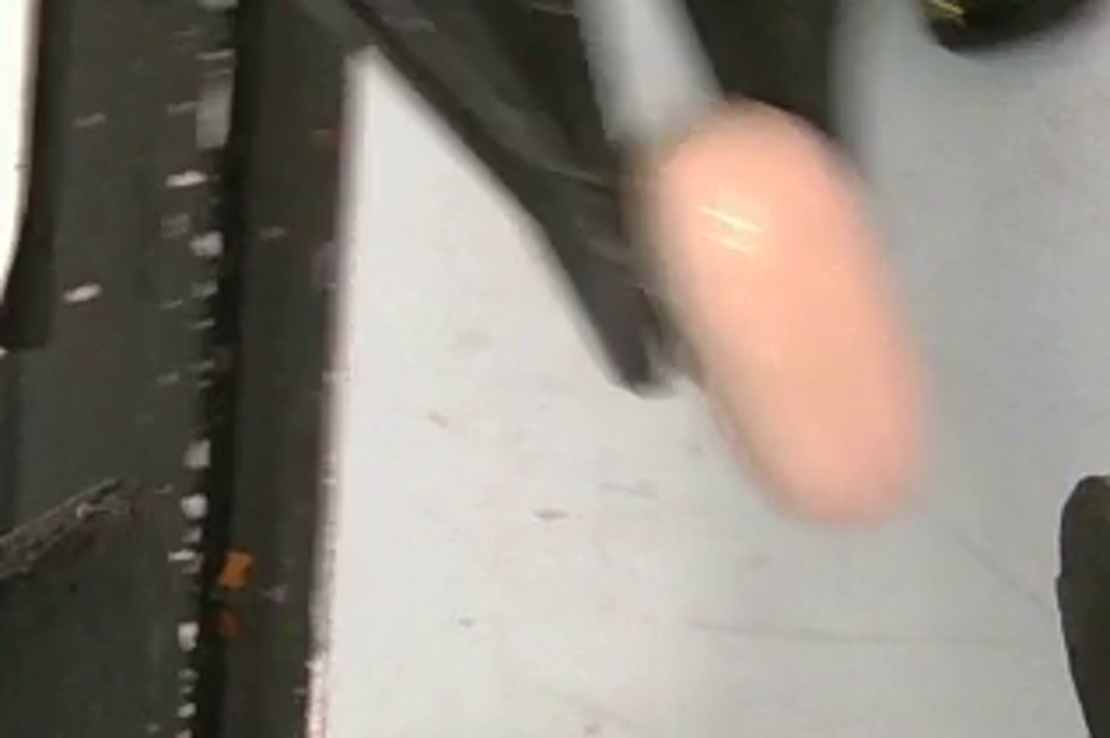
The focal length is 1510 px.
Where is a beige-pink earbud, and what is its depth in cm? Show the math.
Pixel: (761, 239)
Endpoints: (713, 118), (867, 520)
Apparent size = sqrt((867 - 713)^2 + (520 - 118)^2) = 430 px
Physical size ≈ 5.2 cm
Distance from the camera = focal length * physical size / apparent size = 1510 * 5.2 / 430 = 18.3 cm
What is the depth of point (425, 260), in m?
0.398
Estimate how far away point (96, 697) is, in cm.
12.9
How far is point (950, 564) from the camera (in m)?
0.422
